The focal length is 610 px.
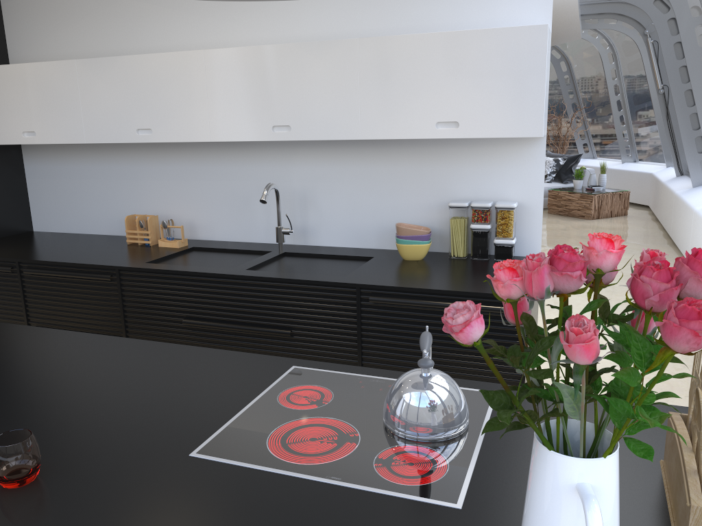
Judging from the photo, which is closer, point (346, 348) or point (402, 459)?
point (402, 459)

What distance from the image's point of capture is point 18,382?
1.87m

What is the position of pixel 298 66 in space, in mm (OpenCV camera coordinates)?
(-283, -1063, 3277)

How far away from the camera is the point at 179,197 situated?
414cm

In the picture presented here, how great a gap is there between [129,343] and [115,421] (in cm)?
62

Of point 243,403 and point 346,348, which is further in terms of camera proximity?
point 346,348

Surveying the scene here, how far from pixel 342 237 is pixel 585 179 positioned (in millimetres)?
8587

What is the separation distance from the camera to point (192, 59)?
349cm

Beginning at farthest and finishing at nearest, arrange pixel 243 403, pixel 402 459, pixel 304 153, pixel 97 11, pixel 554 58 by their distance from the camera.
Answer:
pixel 554 58
pixel 97 11
pixel 304 153
pixel 243 403
pixel 402 459

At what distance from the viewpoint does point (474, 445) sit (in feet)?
4.72

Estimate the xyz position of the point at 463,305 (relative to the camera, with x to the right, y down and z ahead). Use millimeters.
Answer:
(147, 55, 797)

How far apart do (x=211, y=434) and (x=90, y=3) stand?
11.8ft

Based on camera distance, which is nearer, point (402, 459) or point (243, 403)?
point (402, 459)

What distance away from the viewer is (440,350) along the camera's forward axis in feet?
9.37

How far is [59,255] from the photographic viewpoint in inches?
148

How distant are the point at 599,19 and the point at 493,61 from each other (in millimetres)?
8478

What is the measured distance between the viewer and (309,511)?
3.98ft

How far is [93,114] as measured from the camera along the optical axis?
3.82 meters

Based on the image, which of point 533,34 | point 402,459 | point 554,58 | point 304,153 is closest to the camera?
point 402,459

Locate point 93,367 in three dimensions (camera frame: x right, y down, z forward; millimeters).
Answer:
(-834, 339, 1970)

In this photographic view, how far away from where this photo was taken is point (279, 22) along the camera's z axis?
11.9ft

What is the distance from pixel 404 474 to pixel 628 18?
9445 millimetres

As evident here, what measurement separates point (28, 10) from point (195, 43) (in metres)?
1.38
